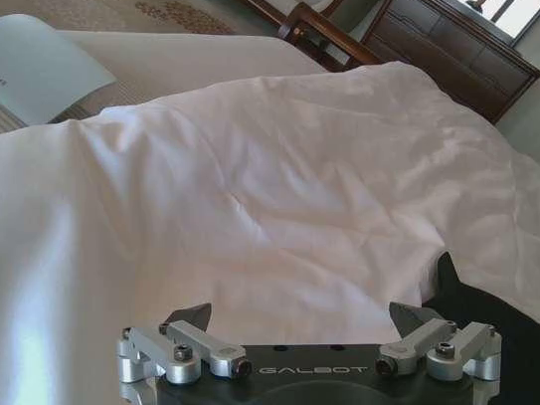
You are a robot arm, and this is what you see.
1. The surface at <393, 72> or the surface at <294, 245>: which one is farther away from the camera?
The surface at <393, 72>.
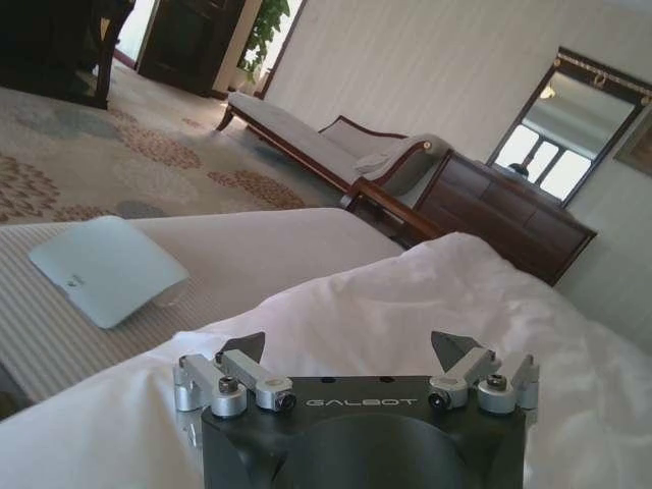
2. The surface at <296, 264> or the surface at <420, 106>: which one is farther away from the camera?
The surface at <420, 106>.
